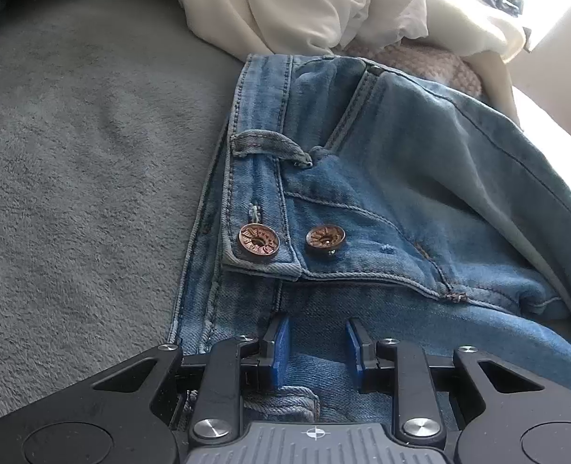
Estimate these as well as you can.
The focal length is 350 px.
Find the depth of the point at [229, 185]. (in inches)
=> 6.9 inches.
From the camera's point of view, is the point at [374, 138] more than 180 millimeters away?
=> Yes.
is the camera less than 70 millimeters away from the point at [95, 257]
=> No.
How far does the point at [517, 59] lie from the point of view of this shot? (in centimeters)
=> 134.0 centimeters.
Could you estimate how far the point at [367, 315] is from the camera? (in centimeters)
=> 15.3 centimeters.
